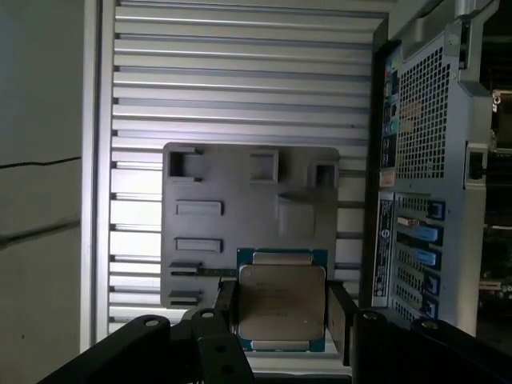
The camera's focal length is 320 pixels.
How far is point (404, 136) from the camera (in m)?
0.322
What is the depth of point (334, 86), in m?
0.393
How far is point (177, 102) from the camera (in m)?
0.393
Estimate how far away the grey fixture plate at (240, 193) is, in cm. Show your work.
Actual size ≈ 21.6 cm
Edge pixels: (162, 225), (336, 229)
Size in the image = √((336 - 162)² + (229 - 225)²) = 174 px
Depth = focal length · actual size / size in the image = 320 · 21.6 / 174 = 39.7 cm
